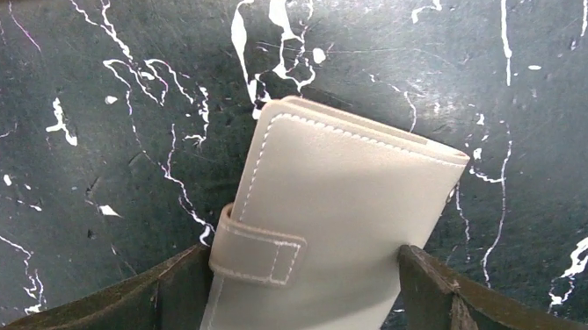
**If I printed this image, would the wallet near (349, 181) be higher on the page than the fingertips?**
Yes.

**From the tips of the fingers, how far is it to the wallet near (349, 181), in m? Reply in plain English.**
Estimated at 0.037 m.

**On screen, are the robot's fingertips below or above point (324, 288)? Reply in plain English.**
In the photo, the robot's fingertips are above point (324, 288).

